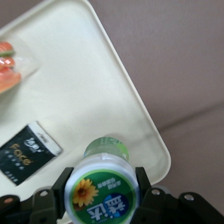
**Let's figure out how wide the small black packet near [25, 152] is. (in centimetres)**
It measures about 5.2 centimetres.

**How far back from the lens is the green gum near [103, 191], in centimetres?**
About 11.9 centimetres.

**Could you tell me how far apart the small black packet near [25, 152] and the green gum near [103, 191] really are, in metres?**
approx 0.151 metres

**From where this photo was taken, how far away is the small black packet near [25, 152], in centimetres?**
Estimated at 22.7 centimetres.

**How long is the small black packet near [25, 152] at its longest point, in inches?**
Best guess, 2.9 inches.

